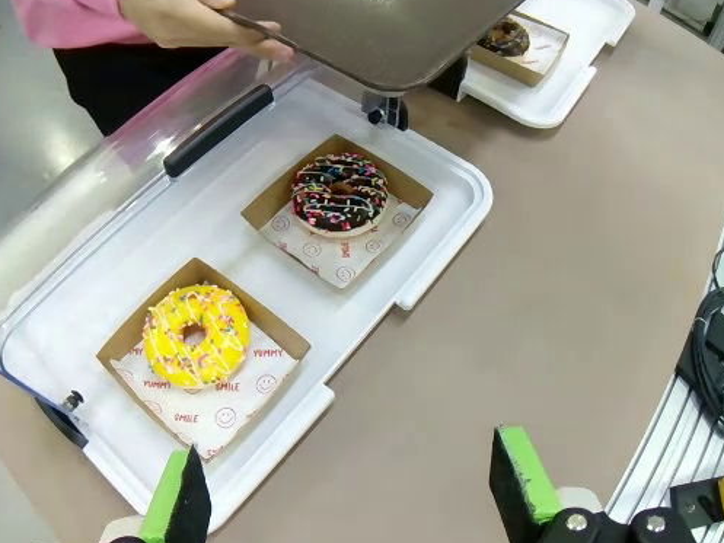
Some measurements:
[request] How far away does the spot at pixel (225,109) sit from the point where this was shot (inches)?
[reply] About 13.1 in.
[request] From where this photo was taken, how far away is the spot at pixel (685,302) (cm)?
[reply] About 50.7 cm.
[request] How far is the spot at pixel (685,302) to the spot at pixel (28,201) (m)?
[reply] About 1.948 m.
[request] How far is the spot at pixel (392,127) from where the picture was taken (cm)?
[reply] About 56.7 cm.
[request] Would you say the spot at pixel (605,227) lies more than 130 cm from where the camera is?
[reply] No.
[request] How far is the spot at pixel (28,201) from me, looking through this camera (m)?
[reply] About 1.634 m.
